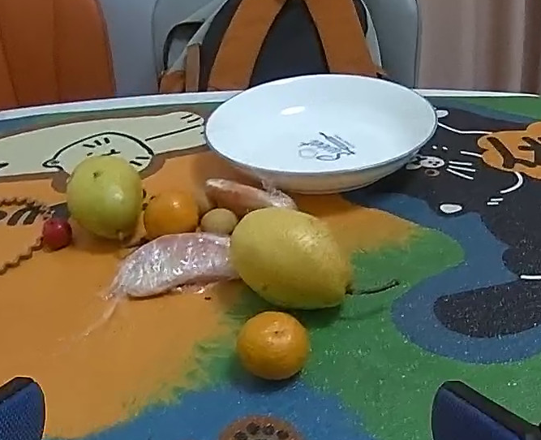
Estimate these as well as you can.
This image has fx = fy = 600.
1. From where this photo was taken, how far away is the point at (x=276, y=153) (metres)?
It's 0.54 metres away.
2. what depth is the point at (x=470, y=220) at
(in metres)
0.45 metres from the camera.
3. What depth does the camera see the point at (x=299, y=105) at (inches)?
I'd estimate 23 inches.
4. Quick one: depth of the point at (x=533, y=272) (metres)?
Depth: 0.39 metres.
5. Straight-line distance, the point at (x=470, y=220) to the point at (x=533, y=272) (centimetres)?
I get 7 centimetres.
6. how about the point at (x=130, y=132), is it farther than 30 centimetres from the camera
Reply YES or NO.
YES
